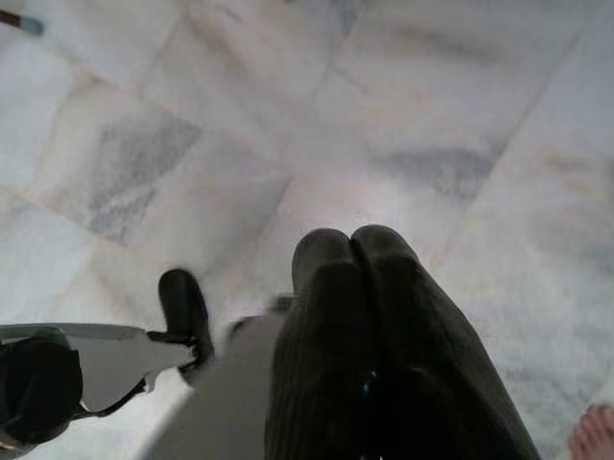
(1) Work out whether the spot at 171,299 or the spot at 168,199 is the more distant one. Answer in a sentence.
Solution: Comparing the spot at 171,299 with the spot at 168,199, the object at greater depth is the spot at 168,199.
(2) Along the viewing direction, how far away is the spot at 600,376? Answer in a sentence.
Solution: From the viewpoint of this photo, the spot at 600,376 is 62.0 cm away.
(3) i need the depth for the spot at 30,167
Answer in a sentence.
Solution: The spot at 30,167 has a depth from the camera of 68.0 cm.
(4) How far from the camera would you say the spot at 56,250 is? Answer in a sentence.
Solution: The depth of the spot at 56,250 is 67.0 cm.
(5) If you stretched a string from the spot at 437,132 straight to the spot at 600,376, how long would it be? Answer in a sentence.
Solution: The distance separating the spot at 437,132 and the spot at 600,376 is roughly 47.1 cm.
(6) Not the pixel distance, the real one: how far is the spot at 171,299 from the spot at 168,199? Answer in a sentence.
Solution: A straight line from the spot at 171,299 to the spot at 168,199 would be 18.2 cm long.
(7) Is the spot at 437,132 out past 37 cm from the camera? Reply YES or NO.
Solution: YES
